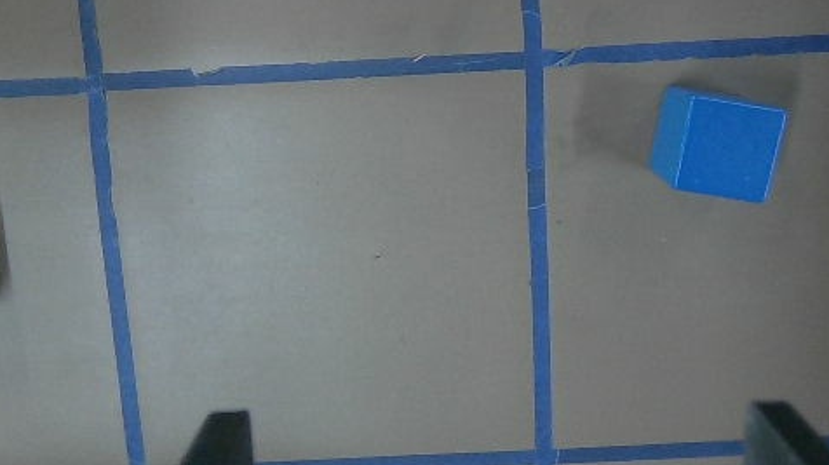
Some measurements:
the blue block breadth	0.061 meters
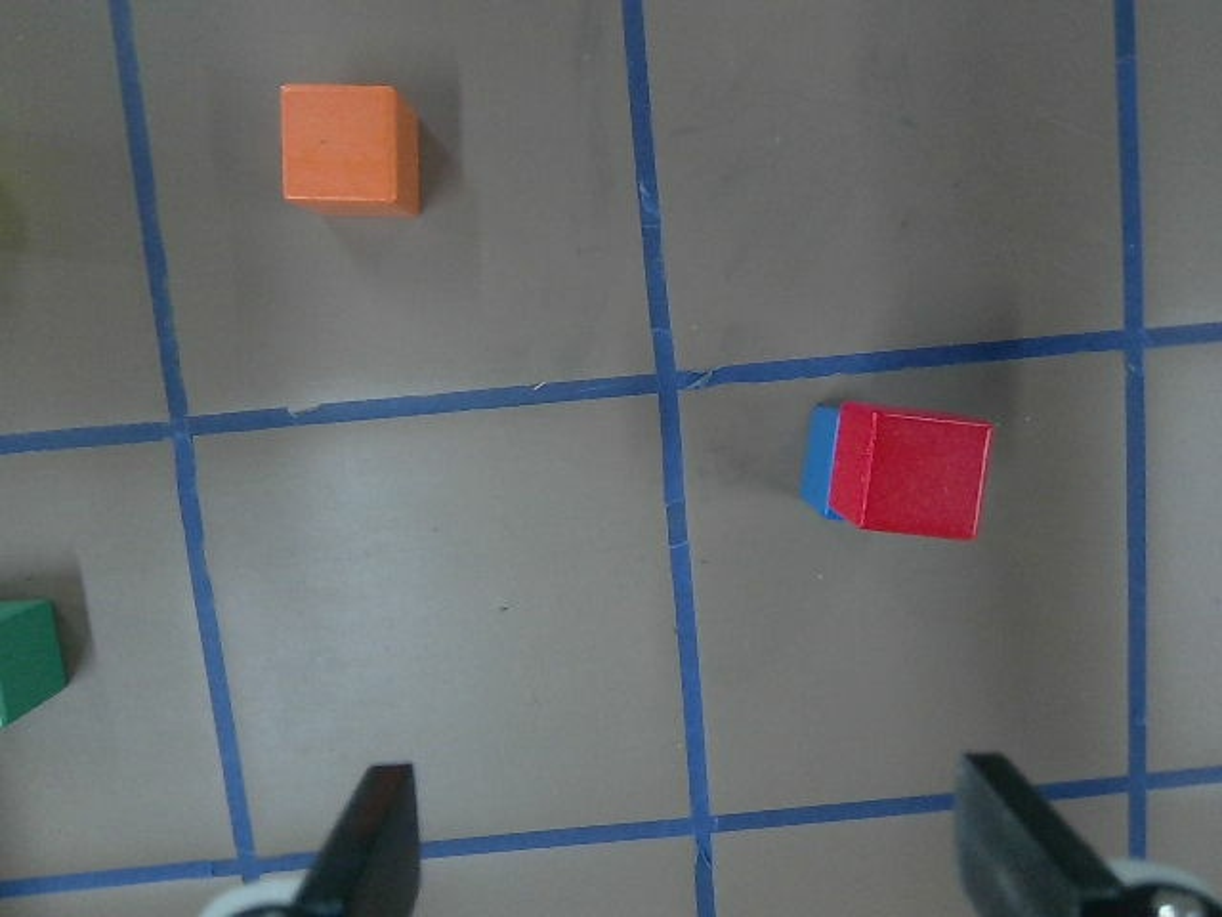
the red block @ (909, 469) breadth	0.060 meters
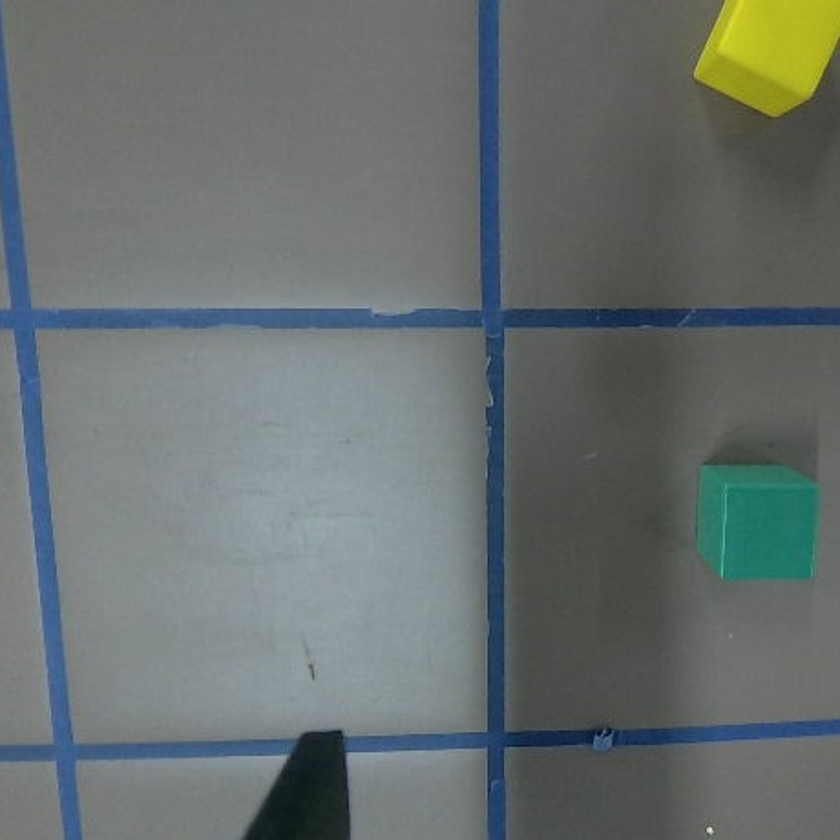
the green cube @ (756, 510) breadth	0.060 meters
